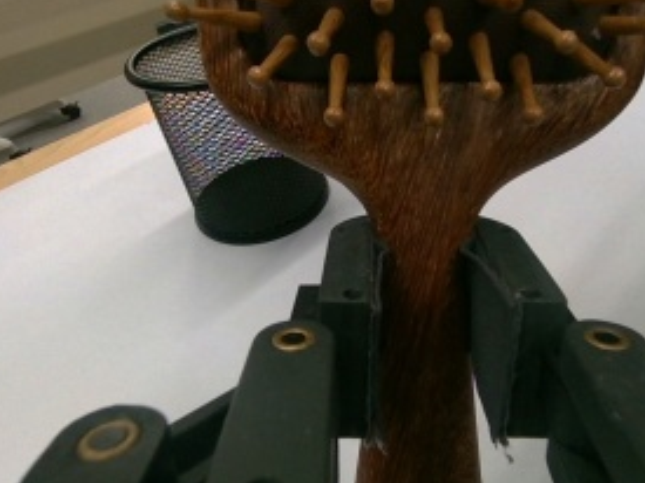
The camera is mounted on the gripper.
How far back from the point at <606, 57> is the point at <334, 184> along the optical axis, in cm? No need to be exact.
24 cm.

Please determine whether the point at <270, 160> is closer to the camera than the point at <66, 209>.
Yes.

Measure the point at <334, 184> to the point at <24, 458>, straight line. (Unit: cm) No need to be exact.
21 cm.

Does the point at <24, 458> appear closer to the camera than the point at <341, 130> in this picture?
No.

Checking: how far is the point at <109, 287> from my camera right now, in cm? No need to be exact.
29 cm.

Let me check the distance from the point at <606, 57> to the point at <66, 209>. (Unit: cm) No need to be exact.
35 cm.

Compute the norm of the vector from the point at <341, 130> to the point at <109, 287>. (Unit: cm) No need to be exact.
24 cm.

